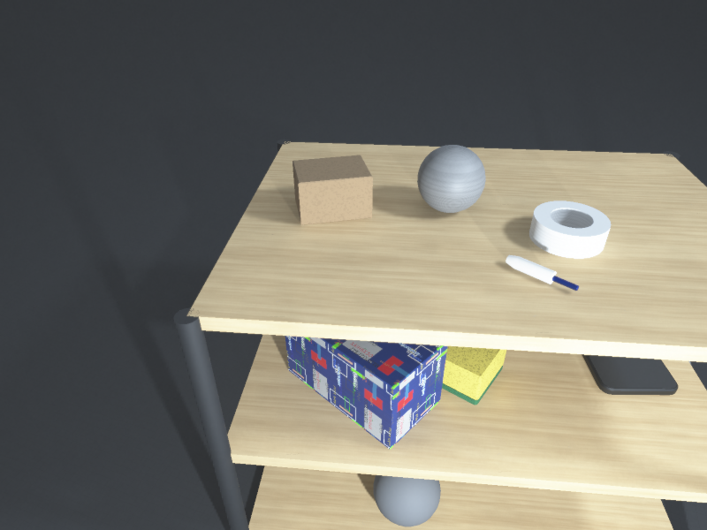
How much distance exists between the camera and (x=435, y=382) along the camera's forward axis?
42.9cm

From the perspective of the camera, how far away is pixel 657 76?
6.357 ft

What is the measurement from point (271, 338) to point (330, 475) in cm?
16.9

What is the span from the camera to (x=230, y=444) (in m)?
0.419

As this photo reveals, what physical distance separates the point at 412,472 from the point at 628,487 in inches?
6.45

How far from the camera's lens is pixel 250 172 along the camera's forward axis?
48.57 inches

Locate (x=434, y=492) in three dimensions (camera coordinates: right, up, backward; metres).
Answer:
(0.077, -0.217, -0.484)

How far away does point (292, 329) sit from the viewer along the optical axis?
32.8 cm

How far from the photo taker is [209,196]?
1.131 meters

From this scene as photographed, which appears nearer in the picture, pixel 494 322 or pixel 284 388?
pixel 494 322

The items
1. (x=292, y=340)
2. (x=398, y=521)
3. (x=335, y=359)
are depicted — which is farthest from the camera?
(x=398, y=521)

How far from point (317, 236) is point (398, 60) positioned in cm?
195.8

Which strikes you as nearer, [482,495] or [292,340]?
[292,340]

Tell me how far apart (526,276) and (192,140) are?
1247mm

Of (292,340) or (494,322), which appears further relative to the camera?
(292,340)

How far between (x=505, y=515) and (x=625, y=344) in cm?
29.5

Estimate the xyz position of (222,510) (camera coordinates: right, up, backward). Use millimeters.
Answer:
(-138, -259, -537)

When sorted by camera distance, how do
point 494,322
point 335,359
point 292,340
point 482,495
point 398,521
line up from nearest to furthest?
point 494,322
point 335,359
point 292,340
point 398,521
point 482,495

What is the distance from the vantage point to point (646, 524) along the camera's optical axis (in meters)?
0.511

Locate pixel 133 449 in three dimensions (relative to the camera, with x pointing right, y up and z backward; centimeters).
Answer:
(-25.9, -21.7, -59.8)

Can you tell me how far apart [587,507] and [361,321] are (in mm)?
377

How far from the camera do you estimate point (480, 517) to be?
1.697ft

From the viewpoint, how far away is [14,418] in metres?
0.635
